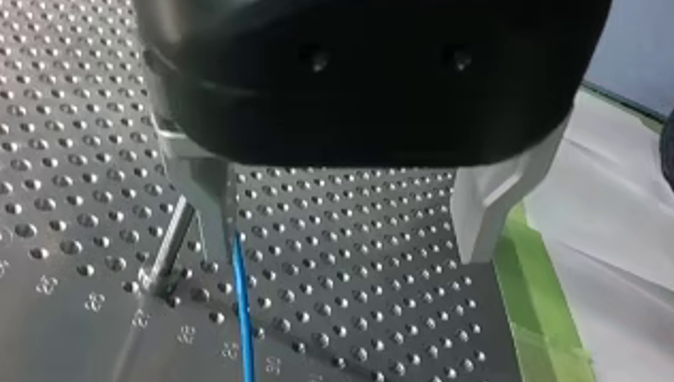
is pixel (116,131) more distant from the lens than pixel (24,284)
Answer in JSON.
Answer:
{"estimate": true}
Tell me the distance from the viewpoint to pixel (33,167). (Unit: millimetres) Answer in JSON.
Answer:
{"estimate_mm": 305}
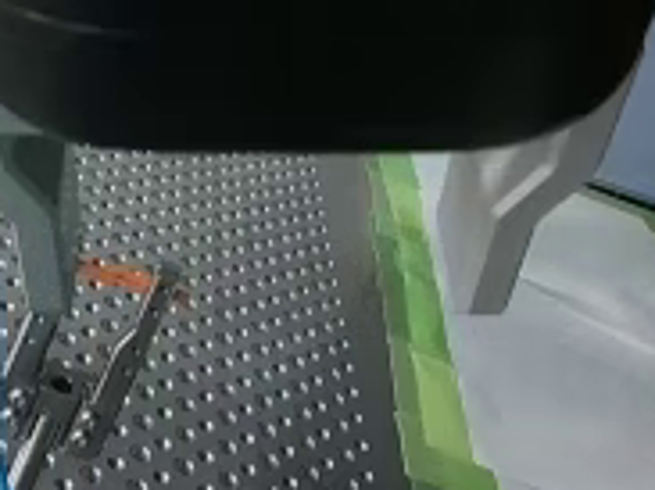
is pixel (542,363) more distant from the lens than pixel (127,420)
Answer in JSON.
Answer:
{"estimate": true}
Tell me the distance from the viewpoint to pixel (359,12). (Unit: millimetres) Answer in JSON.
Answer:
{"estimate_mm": 91}
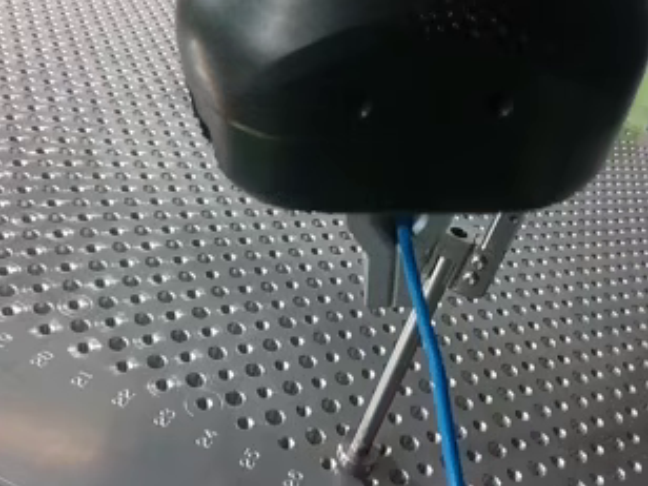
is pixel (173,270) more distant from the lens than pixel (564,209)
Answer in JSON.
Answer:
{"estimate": false}
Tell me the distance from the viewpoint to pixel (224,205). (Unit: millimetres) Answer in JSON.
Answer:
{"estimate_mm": 410}
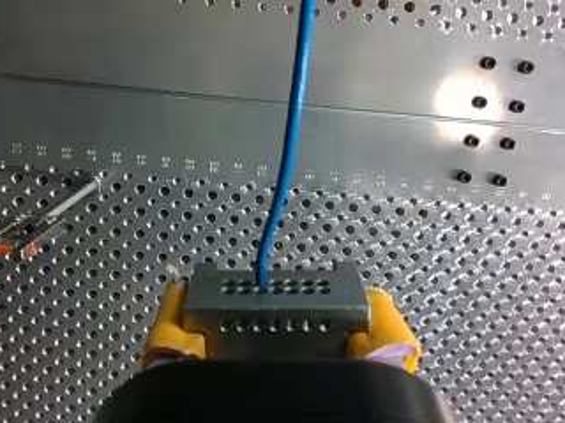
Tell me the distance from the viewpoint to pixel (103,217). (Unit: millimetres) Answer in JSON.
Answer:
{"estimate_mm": 449}
